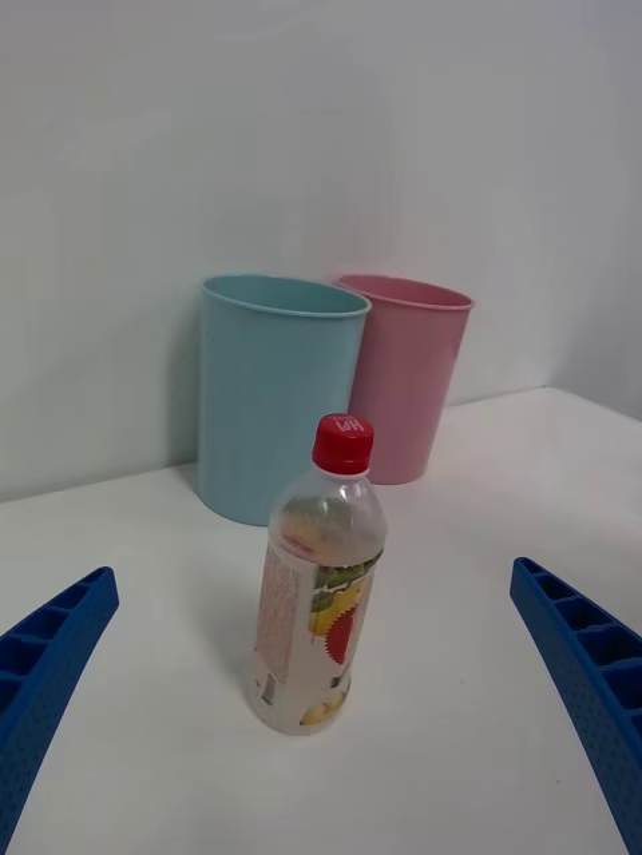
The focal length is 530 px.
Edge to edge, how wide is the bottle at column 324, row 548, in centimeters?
Close to 6.1 centimeters.
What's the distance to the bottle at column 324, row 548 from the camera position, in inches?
Close to 10.9 inches.
